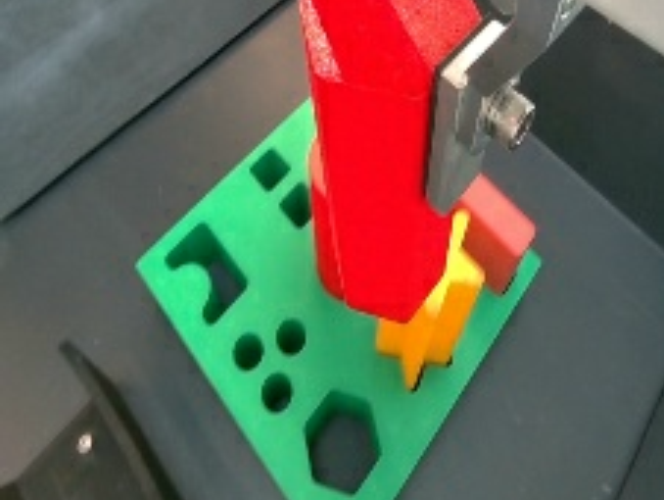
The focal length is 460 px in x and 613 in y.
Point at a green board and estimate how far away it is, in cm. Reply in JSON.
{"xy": [236, 277], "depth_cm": 38.7}
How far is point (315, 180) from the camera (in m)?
0.271
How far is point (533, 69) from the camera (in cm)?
45.9
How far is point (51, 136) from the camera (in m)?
0.432
